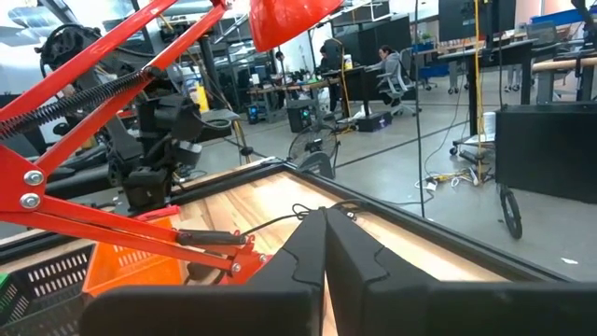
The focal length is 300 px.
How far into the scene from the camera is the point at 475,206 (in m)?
2.010

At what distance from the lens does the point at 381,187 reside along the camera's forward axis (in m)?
2.687

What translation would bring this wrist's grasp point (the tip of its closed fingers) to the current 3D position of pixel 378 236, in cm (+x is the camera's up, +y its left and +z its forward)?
(-8.1, -11.2, 34.2)

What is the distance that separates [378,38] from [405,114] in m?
1.352

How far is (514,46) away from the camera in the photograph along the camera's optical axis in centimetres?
216.6

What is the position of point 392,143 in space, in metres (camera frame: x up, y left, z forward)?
(0.341, -1.222, 3.830)

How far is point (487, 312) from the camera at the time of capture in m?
0.035

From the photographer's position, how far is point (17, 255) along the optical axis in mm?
613

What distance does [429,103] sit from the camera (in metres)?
5.436

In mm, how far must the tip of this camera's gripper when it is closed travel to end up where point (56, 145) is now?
193

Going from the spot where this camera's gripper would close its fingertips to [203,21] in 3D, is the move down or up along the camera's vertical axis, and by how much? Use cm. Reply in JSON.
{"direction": "up", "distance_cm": 15.5}

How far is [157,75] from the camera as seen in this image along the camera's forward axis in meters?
0.238

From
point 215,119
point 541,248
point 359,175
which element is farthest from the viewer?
point 359,175

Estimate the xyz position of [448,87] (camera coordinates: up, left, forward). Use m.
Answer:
(1.662, -3.058, 6.027)

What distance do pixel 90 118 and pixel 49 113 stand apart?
0.025 meters

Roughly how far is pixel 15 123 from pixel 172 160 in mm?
430

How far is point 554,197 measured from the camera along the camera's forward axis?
6.376 ft

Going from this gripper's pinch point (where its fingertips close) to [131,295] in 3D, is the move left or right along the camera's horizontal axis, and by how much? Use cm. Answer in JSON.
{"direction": "left", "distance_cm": 2.9}

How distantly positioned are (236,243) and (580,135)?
2.309 m

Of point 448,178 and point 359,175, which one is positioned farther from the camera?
point 359,175

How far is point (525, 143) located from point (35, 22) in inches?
266.65

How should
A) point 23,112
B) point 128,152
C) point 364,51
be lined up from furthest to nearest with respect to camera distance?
point 364,51 → point 128,152 → point 23,112

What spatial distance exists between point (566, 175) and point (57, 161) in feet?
8.222

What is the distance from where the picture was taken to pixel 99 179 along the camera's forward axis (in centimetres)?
94.9

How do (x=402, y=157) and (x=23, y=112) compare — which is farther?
(x=402, y=157)

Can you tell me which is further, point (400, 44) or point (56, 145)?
point (400, 44)

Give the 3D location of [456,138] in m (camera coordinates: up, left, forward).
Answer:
(0.354, -1.805, 3.375)
